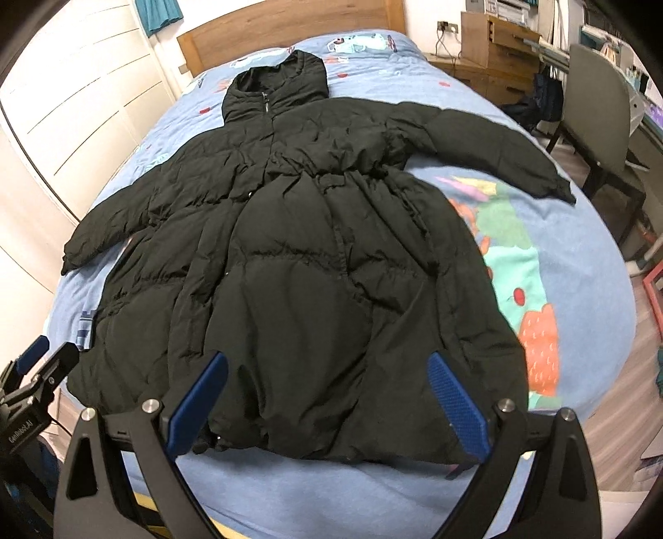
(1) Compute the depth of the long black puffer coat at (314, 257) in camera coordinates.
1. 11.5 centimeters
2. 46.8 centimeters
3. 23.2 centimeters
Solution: 3.
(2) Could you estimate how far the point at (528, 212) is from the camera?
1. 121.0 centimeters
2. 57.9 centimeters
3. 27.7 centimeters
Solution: 3.
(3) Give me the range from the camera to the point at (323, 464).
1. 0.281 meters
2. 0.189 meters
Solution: 2.
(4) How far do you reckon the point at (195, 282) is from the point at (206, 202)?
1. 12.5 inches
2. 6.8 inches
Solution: 2.
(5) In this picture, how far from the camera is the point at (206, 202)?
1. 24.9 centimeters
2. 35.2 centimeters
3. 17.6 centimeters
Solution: 2.
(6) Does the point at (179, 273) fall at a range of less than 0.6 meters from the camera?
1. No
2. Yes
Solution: 2.
